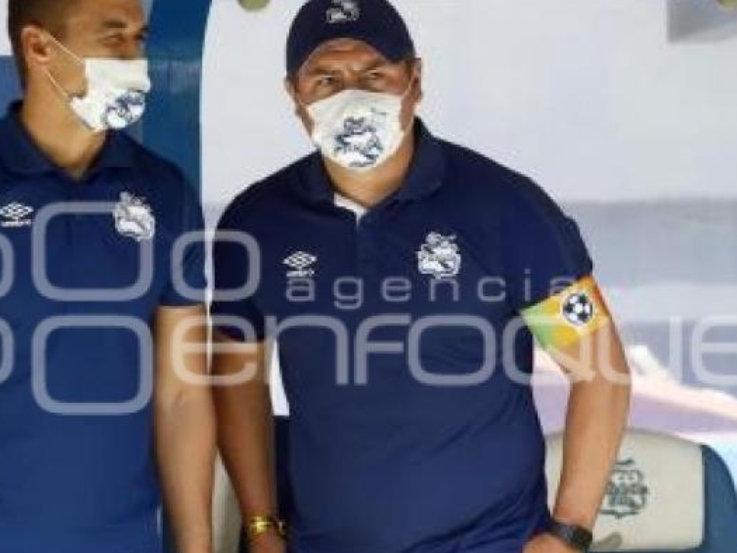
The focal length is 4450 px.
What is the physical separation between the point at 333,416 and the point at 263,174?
9.66 ft

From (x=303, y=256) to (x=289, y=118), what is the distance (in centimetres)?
291

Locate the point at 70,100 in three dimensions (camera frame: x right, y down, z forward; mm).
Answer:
(-422, -250, 6306)

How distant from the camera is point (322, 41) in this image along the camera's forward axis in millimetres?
6494

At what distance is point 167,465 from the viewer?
6.58m

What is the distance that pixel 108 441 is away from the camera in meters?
6.21

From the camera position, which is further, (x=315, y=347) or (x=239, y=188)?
(x=239, y=188)

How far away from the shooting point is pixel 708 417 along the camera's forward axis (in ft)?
33.2

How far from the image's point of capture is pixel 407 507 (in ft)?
20.9

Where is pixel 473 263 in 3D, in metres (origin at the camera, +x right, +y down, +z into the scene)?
(0.15, -0.02, 6.42)

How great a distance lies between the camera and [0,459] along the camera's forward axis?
6.13 meters

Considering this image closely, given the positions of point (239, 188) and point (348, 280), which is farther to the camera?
point (239, 188)

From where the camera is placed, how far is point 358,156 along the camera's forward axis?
21.1 ft

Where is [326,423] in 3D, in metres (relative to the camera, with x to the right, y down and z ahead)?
(-0.06, 0.21, 6.43)

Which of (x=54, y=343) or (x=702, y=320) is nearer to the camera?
(x=54, y=343)

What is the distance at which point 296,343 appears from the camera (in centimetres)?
647

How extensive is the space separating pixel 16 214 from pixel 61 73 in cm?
25

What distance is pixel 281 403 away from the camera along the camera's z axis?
30.8 ft

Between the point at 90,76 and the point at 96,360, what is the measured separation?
0.41 m

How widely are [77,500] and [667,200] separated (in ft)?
12.7

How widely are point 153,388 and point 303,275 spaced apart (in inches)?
10.8
